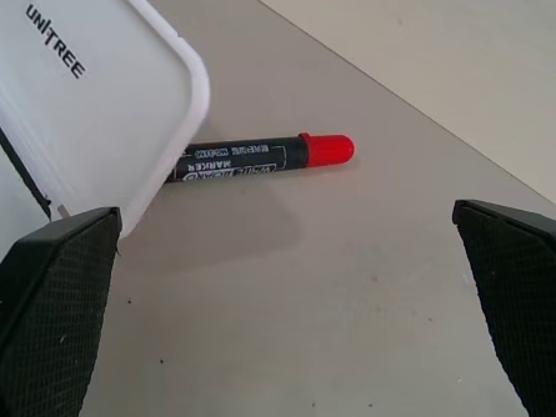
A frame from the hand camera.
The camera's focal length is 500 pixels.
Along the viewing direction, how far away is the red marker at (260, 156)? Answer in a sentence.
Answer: Relative to the camera, the red marker at (260, 156) sits at a depth of 248mm.
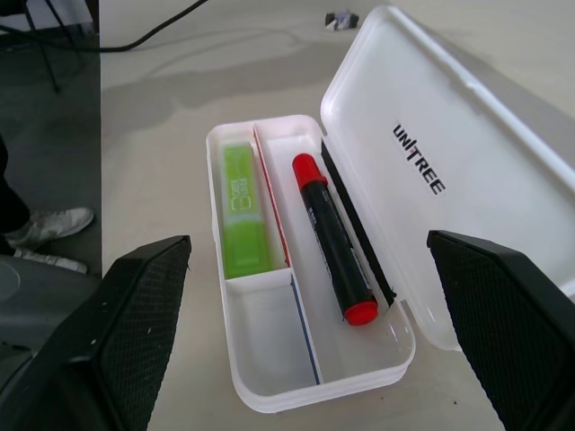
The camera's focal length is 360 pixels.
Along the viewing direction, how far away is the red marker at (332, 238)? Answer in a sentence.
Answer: Relative to the camera, the red marker at (332, 238) sits at a depth of 203mm.
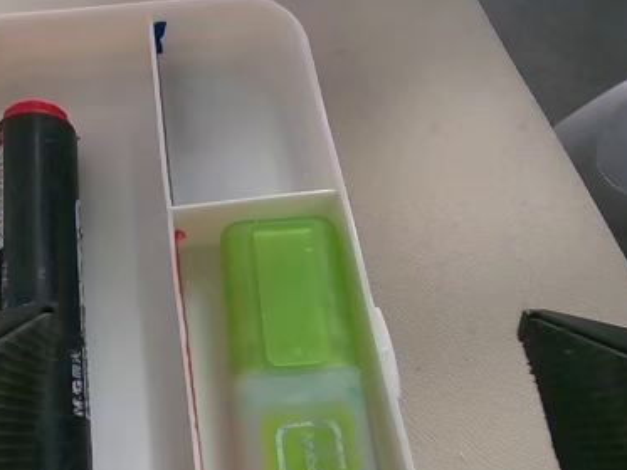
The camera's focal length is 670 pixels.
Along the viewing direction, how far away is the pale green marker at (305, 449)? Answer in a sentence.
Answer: Relative to the camera, the pale green marker at (305, 449) sits at a depth of 133mm.
